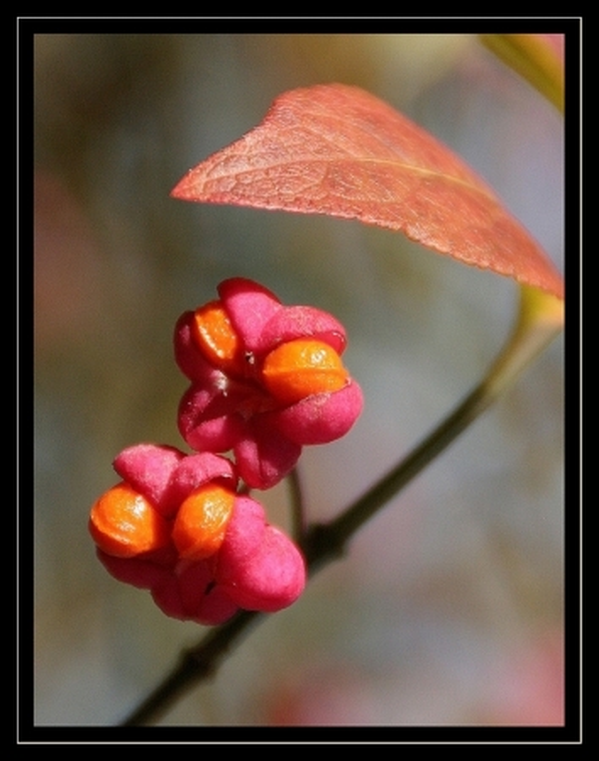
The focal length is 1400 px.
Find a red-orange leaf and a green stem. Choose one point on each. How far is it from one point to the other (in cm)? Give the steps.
Red-orange leaf: pixel (368, 180), depth ≈ 10.1 cm
Green stem: pixel (376, 498), depth ≈ 12.0 cm
Offset in the image plane ≈ 2.5 cm
Depth offset = 12.0 - 10.1 = 1.9 cm
Distance = sqrt(offset in the image plane^2 + depth offset^2) = sqrt(2.5^2 + 1.9^2) = 3.1 cm
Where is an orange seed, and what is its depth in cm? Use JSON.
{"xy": [303, 369], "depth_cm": 10.3}
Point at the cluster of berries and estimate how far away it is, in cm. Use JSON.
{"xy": [202, 491], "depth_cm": 10.3}
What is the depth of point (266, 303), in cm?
10.7
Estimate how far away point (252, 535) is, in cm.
10.3
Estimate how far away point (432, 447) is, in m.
0.121
